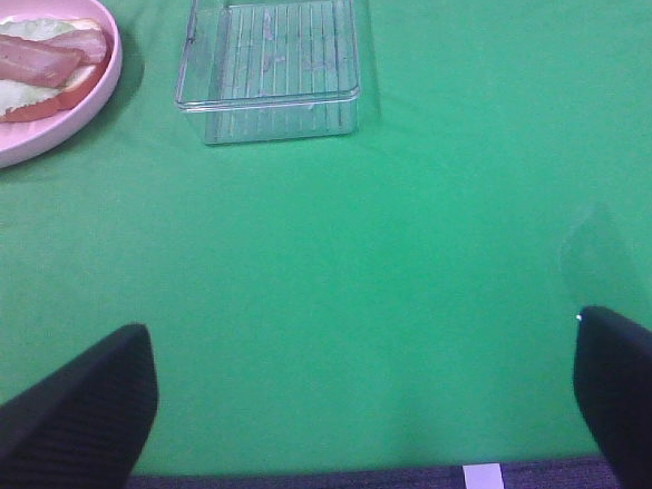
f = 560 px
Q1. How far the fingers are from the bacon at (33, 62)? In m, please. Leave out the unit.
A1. 0.446

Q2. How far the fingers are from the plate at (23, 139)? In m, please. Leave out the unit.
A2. 0.380

